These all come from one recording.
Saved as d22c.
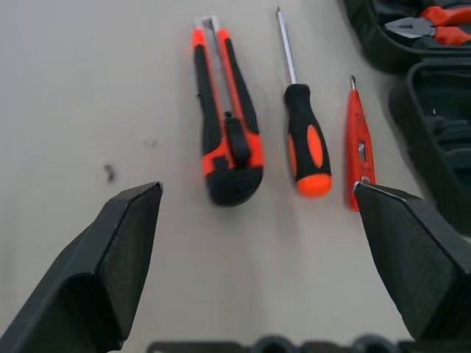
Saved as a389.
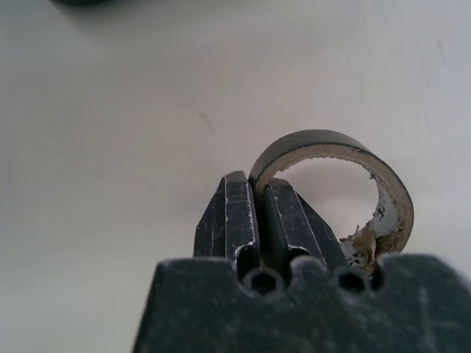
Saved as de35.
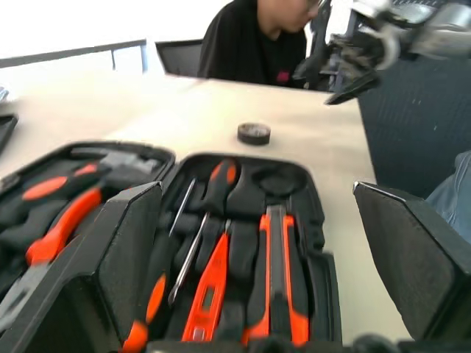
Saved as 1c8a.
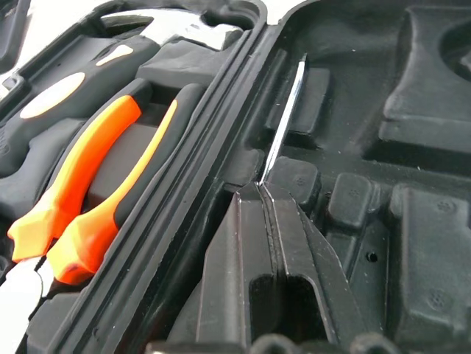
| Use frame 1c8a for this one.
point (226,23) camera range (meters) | 0.19 |
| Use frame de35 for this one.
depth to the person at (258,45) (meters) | 0.86 |
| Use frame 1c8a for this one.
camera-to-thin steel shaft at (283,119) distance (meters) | 0.13 |
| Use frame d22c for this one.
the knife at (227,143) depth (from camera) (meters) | 0.19 |
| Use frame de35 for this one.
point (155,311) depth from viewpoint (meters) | 0.17 |
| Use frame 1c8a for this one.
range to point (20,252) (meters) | 0.11 |
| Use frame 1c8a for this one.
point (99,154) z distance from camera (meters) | 0.13 |
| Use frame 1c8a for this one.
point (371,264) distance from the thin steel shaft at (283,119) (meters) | 0.07 |
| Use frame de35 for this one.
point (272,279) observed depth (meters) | 0.19 |
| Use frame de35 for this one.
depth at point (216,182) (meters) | 0.29 |
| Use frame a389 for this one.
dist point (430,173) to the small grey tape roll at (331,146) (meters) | 0.07 |
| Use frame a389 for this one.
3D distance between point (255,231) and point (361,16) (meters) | 0.12 |
